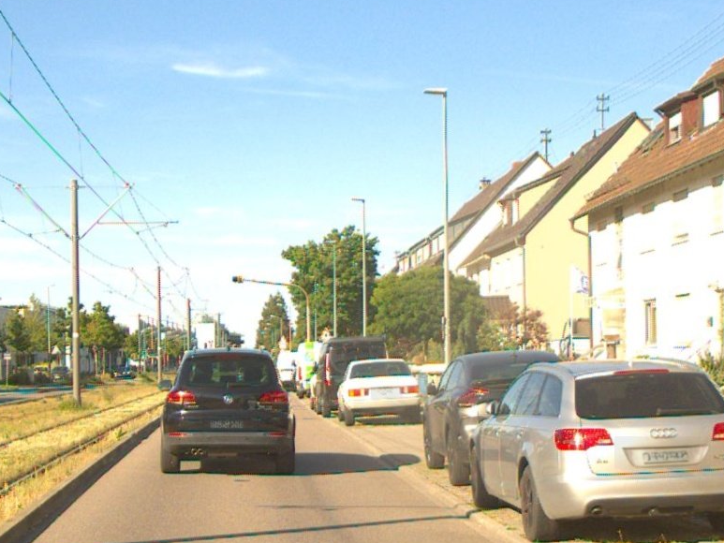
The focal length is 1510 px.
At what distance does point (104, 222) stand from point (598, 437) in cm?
3823

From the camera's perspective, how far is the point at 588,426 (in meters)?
12.2

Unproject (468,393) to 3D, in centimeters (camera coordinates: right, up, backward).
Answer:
(126, -138, -1797)

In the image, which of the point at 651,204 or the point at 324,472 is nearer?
the point at 324,472

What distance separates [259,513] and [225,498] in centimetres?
161

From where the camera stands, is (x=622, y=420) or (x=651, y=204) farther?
(x=651, y=204)

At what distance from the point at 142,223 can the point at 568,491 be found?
3817 cm

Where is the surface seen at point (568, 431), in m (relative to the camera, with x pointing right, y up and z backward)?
(1.65, -1.23, -12.30)

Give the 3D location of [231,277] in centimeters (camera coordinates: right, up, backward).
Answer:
(-686, -28, -7966)

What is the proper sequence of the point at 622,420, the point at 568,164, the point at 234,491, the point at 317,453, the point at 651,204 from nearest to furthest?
the point at 622,420 < the point at 234,491 < the point at 317,453 < the point at 651,204 < the point at 568,164

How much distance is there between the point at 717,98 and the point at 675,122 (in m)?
3.92

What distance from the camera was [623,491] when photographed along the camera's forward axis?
11995 mm

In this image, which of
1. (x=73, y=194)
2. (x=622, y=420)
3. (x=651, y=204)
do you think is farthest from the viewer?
(x=73, y=194)

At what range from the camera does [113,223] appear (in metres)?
49.0

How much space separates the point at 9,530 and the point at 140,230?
37301mm

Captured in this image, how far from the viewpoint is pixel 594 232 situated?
5195 cm

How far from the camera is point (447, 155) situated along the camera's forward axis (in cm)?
4339

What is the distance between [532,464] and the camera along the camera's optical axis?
514 inches

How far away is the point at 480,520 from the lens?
48.7ft

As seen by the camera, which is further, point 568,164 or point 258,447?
point 568,164

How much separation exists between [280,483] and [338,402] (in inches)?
876

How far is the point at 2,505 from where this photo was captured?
15.3 metres

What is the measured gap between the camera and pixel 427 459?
2245cm
